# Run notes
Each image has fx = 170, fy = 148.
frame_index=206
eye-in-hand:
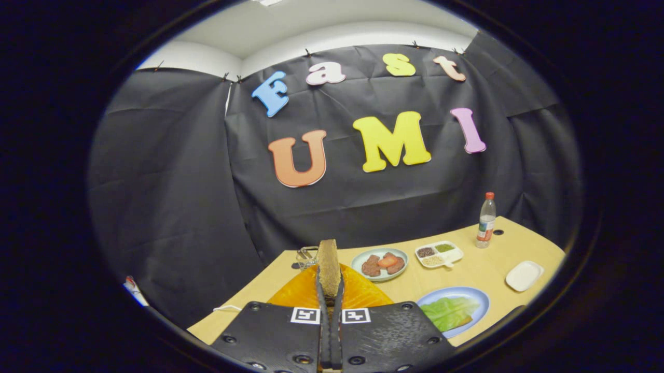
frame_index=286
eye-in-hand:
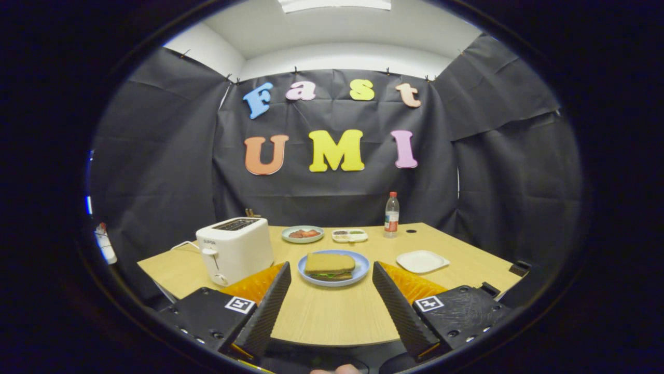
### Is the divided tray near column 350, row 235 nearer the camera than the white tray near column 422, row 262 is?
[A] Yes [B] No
[B]

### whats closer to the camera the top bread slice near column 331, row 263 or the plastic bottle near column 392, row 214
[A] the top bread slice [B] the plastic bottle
[A]

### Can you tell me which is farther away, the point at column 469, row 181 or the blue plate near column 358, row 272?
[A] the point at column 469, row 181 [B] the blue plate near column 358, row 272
[A]

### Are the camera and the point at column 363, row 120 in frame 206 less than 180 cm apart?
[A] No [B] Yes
[B]

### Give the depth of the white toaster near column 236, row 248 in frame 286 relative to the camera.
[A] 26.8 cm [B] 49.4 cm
[A]

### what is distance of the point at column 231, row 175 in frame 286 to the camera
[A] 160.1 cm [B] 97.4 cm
[B]

